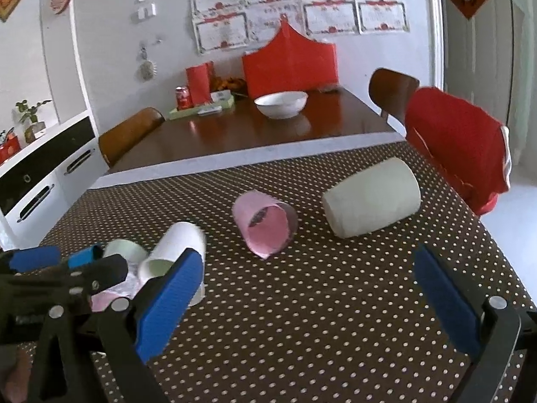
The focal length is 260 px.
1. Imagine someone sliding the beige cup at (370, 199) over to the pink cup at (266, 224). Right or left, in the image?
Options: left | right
left
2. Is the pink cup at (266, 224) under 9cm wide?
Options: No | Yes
Yes
